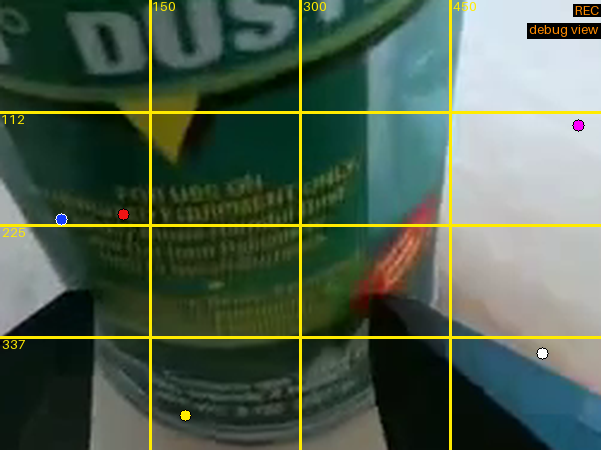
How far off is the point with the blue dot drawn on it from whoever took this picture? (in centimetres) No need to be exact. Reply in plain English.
The distance between the camera and the point with the blue dot drawn on it comes out to 9 centimetres.
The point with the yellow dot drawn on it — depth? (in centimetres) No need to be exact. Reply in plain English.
From the lens, the point with the yellow dot drawn on it is about 13 centimetres away.
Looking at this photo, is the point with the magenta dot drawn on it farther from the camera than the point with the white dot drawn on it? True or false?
true
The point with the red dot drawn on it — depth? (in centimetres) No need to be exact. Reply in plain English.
The point with the red dot drawn on it lies at roughly 8 centimetres from the camera.
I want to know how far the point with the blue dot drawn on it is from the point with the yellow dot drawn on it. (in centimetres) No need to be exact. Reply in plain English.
From the point with the blue dot drawn on it to the point with the yellow dot drawn on it it is 5 centimetres.
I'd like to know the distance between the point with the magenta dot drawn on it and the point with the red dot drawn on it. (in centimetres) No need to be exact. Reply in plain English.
The straight-line distance between the point with the magenta dot drawn on it and the point with the red dot drawn on it is 13 centimetres.
